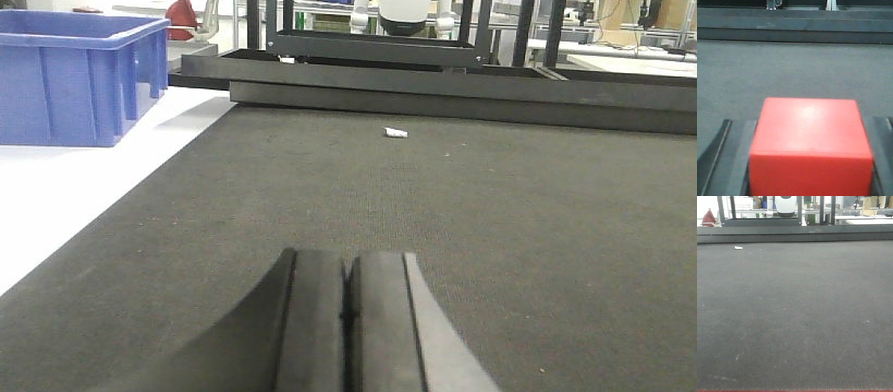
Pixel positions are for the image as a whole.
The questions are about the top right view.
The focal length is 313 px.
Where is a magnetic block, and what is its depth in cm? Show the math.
Pixel: (808, 165)
Opposite edges: (749, 157), (873, 157)
Size in the image = 873 − 749 = 124 px
True size ≈ 3.3 cm
Distance = focal length × true size ÷ size in the image = 313 × 3.3 ÷ 124 = 8.3 cm
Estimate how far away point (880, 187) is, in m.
0.079
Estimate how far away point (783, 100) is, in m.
0.112
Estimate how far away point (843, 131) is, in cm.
9.3
